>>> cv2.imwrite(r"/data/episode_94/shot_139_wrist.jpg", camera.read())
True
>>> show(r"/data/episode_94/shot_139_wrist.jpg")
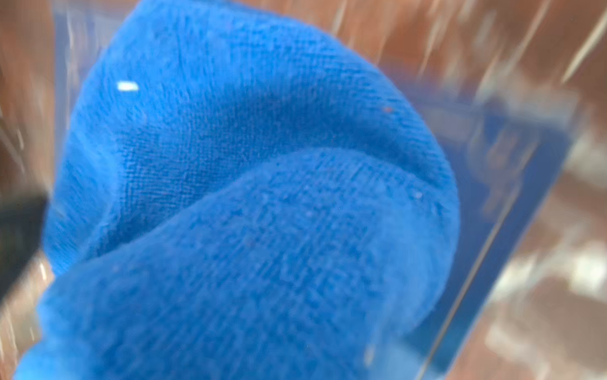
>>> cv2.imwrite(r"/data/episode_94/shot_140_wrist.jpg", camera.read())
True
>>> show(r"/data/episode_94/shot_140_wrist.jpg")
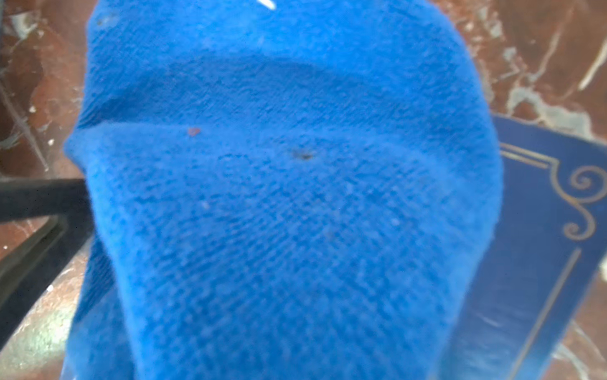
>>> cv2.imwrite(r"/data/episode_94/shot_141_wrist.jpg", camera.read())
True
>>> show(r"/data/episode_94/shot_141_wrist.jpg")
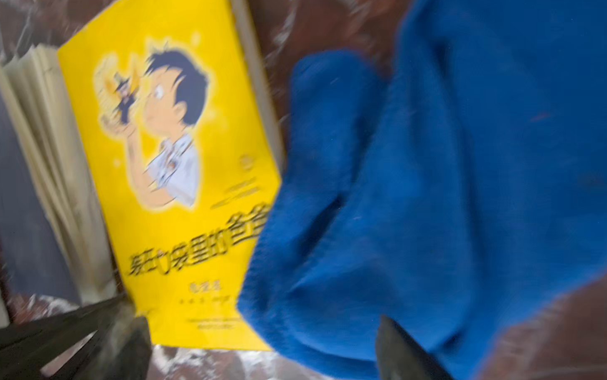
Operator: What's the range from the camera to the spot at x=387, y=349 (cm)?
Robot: approx. 9.4 centimeters
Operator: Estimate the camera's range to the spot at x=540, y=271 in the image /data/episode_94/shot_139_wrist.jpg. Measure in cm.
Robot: approx. 9.7 centimeters
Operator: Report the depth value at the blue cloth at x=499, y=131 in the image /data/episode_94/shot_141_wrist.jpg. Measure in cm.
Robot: approx. 13.5 centimeters
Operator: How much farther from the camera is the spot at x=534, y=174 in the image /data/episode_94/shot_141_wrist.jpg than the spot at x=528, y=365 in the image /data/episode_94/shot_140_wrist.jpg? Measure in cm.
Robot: 2.9 centimeters
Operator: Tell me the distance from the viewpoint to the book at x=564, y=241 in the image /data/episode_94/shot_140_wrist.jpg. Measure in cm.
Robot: approx. 9.4 centimeters
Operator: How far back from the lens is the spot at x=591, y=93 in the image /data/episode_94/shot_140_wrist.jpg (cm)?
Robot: approx. 9.2 centimeters
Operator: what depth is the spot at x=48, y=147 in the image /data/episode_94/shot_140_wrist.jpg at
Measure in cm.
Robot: approx. 10.5 centimeters
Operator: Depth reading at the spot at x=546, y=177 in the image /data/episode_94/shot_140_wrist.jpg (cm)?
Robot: approx. 9.3 centimeters
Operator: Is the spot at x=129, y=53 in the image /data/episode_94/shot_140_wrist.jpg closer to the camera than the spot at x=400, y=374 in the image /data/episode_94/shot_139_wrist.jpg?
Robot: yes
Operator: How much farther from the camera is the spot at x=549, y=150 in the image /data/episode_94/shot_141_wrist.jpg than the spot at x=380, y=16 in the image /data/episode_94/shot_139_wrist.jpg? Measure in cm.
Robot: 4.8 centimeters
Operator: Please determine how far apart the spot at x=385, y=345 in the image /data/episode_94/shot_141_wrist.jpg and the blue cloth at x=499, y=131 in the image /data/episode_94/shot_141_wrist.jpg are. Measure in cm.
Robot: approx. 9.9 centimeters
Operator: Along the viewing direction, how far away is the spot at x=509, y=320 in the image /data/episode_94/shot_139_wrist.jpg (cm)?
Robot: approx. 10.4 centimeters
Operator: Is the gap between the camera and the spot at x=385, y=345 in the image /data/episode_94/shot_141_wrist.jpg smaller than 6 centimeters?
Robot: no
